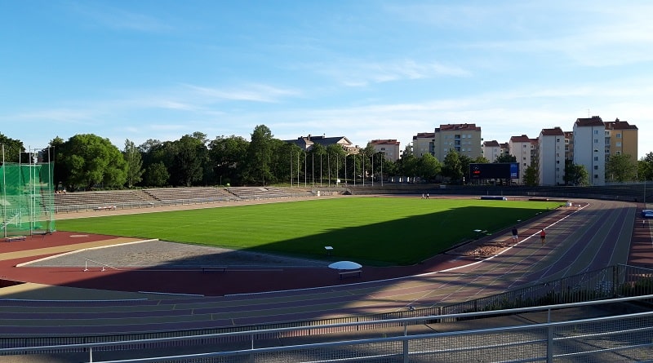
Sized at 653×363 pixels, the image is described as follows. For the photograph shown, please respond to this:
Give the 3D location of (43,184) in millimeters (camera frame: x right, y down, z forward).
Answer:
(-26497, 306, 44625)

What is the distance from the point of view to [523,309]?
23.2ft

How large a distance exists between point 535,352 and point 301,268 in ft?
71.7

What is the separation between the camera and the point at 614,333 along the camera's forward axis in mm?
6477

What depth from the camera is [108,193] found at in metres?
73.9

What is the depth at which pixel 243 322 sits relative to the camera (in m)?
18.3

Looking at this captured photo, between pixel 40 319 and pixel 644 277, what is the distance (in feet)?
67.9

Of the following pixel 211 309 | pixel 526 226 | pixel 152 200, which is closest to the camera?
pixel 211 309

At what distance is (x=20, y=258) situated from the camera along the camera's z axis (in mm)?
31703

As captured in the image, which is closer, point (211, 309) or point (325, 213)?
point (211, 309)

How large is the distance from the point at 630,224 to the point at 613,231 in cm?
700

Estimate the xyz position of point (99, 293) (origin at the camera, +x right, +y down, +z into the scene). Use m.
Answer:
(-10.81, 5.32, 22.66)

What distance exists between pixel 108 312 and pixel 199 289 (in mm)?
4690

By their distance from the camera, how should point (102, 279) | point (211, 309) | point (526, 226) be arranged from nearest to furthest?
1. point (211, 309)
2. point (102, 279)
3. point (526, 226)

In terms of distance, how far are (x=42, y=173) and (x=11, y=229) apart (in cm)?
554

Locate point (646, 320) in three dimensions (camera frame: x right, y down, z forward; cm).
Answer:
(537, 233, 801)

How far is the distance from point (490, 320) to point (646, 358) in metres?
3.78

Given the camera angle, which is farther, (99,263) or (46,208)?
(46,208)

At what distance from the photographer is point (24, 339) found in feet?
47.1

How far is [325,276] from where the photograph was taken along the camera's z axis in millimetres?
26141

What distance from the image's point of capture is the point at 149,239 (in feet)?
131

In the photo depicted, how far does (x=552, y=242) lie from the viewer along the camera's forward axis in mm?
37688

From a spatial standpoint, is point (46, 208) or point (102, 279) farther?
point (46, 208)
